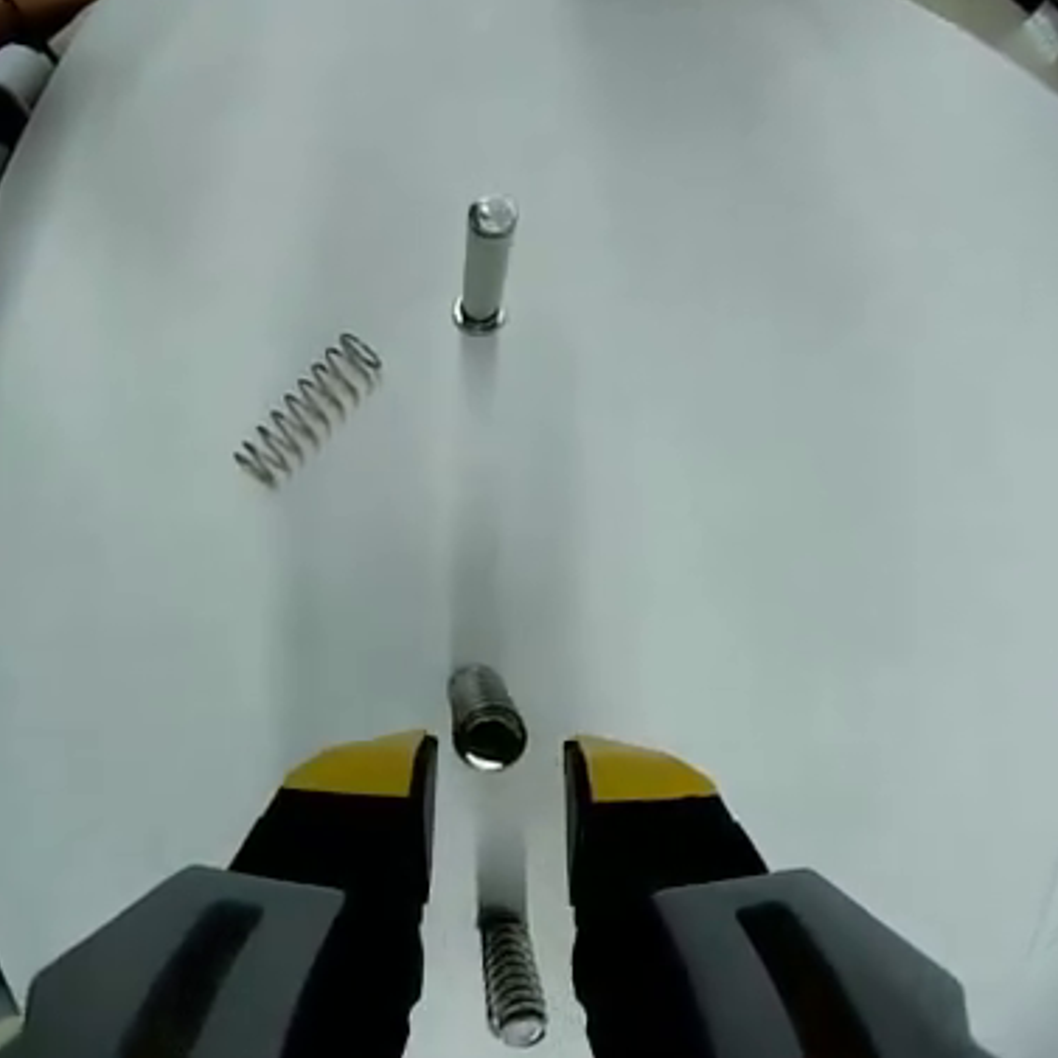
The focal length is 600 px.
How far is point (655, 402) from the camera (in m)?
0.187
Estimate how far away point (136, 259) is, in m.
0.185
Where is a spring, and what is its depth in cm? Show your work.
Pixel: (346, 371)
Edges: (253, 473), (368, 346)
Apparent size = √((368 − 253)² + (473 − 346)²) = 171 px
True size ≈ 5.4 cm
Depth = focal length × true size / apparent size = 600 × 5.4 / 171 = 18.9 cm
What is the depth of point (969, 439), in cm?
19.7
